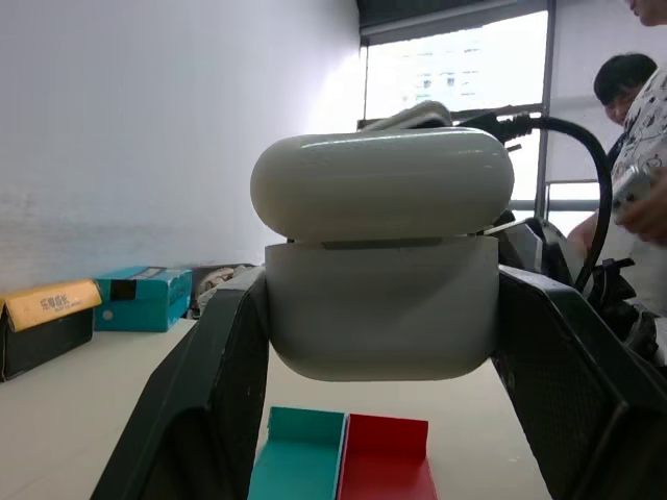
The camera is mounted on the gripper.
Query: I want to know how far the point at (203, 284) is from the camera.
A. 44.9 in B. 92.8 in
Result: A. 44.9 in
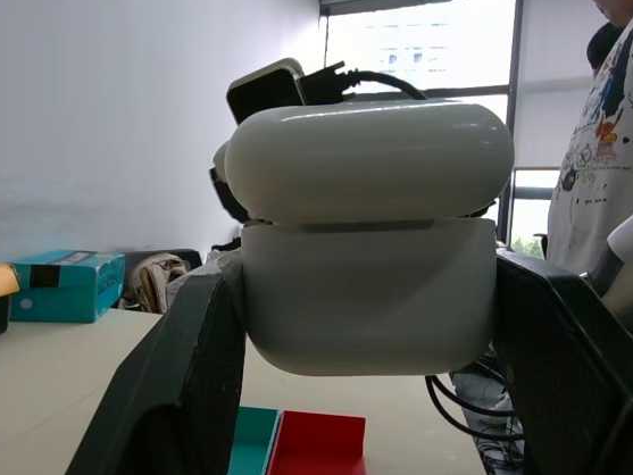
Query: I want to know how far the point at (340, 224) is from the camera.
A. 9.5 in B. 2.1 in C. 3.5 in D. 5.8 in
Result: C. 3.5 in
